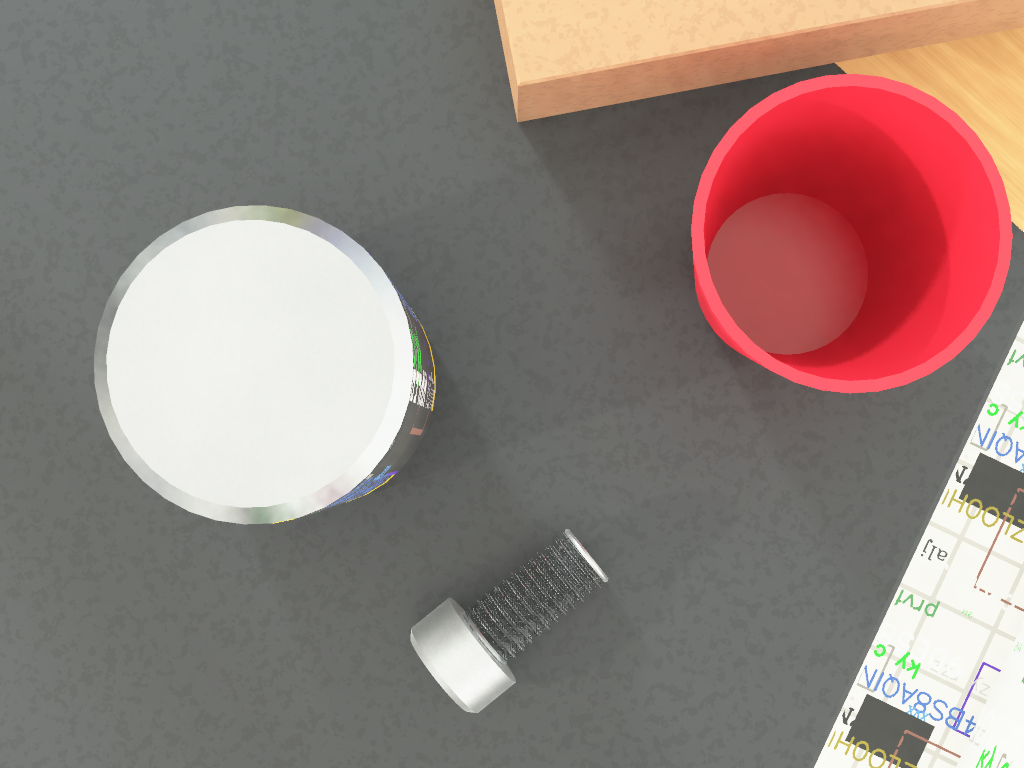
the can at (261, 367) distance from viewpoint (mm): 343
the cup at (850, 234) range from camera (mm): 451
depth of the spot at pixel (560, 278) (mm): 454
camera depth of the spot at pixel (92, 314) (mm): 454
excess range of the spot at pixel (107, 285) relative to the spot at pixel (955, 198) (mm): 69
distance from the bolt at (500, 625) to the spot at pixel (40, 377) (mm): 158
the bolt at (500, 625) observed depth (mm): 429
